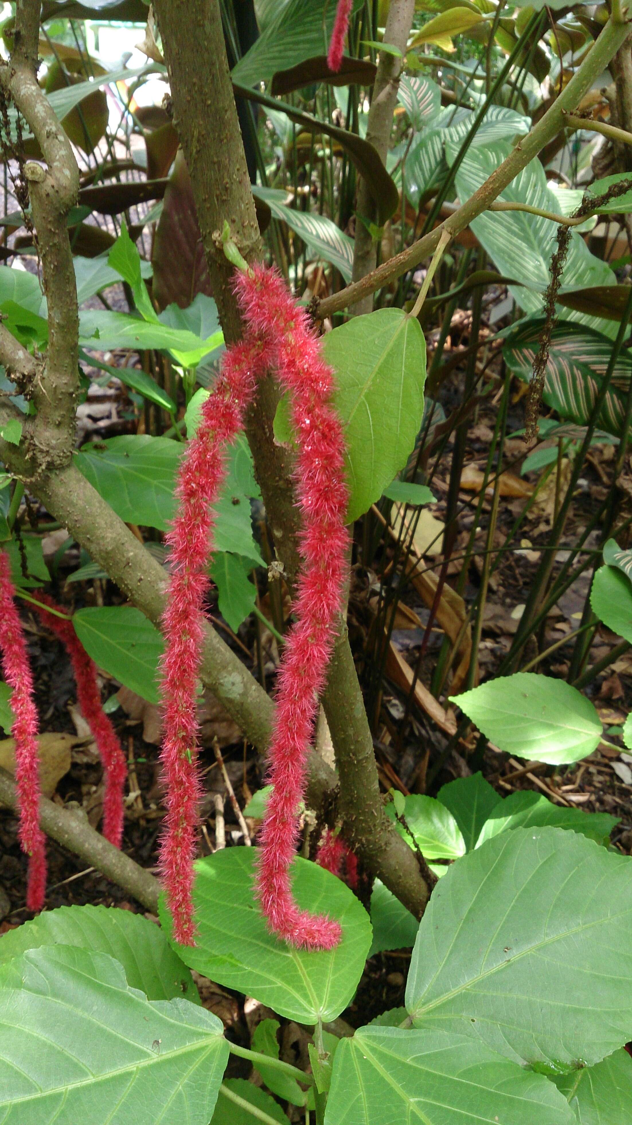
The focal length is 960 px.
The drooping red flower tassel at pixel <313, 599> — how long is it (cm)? 37.5 centimetres.
